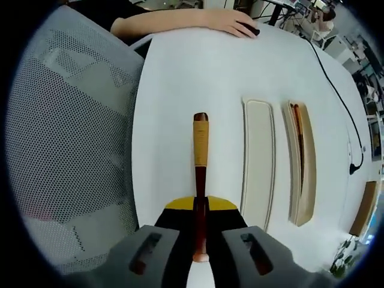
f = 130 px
Check which of the white table @ (180, 78) and the surface at (273, 201) is farther from the camera.
=> the white table @ (180, 78)
closer to camera: the slim utensil @ (200, 150) or the dark utensil @ (301, 146)?
=> the slim utensil
Can you estimate how far the dark utensil @ (301, 146) is from the slim utensil @ (200, 150)?
=> about 18.8 centimeters
